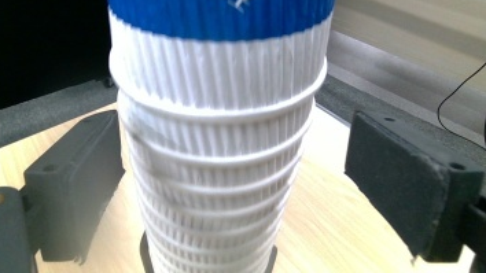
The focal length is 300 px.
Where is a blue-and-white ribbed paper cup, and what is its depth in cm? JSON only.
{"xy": [223, 6], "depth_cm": 6.4}
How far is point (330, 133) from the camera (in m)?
0.459
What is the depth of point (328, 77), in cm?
169.3
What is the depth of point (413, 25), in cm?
131.8
